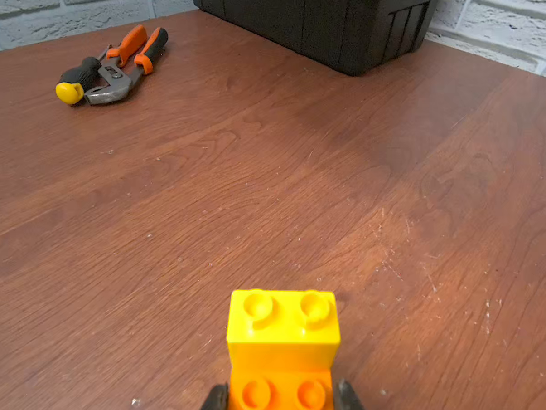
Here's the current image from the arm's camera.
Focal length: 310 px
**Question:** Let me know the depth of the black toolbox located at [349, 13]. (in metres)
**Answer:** 0.366 metres.

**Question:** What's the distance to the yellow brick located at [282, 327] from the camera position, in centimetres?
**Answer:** 8.6 centimetres.

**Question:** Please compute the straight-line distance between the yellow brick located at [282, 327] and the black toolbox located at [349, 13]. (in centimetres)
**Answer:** 39.4 centimetres.

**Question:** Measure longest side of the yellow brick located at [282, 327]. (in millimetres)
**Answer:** 31 millimetres.

